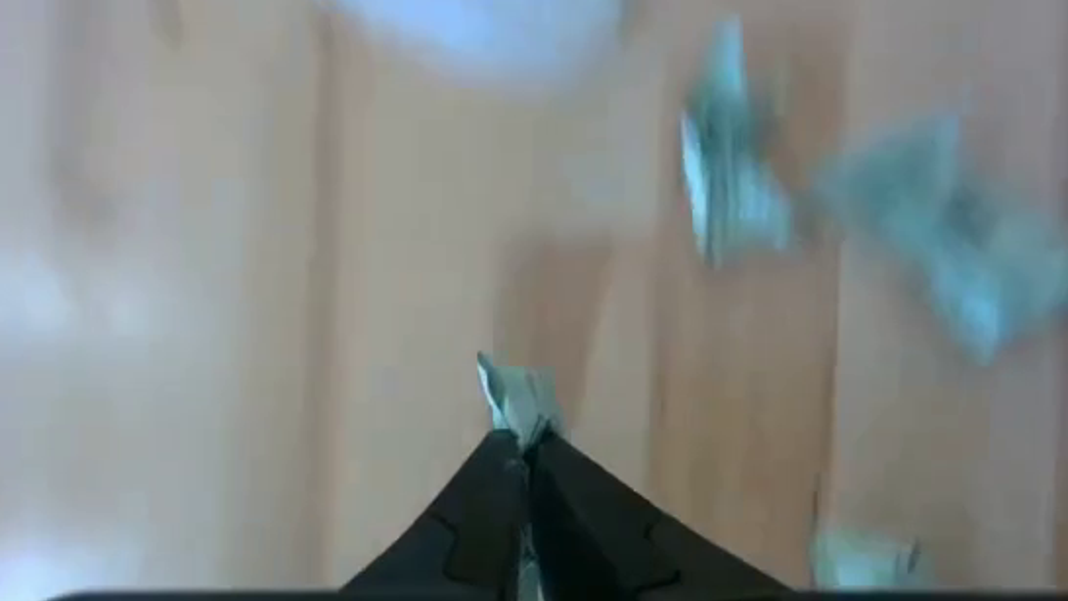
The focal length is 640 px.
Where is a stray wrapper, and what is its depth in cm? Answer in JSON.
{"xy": [742, 204], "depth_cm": 16.0}
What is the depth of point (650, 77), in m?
0.17
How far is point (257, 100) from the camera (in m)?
0.21
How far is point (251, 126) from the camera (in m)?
0.21
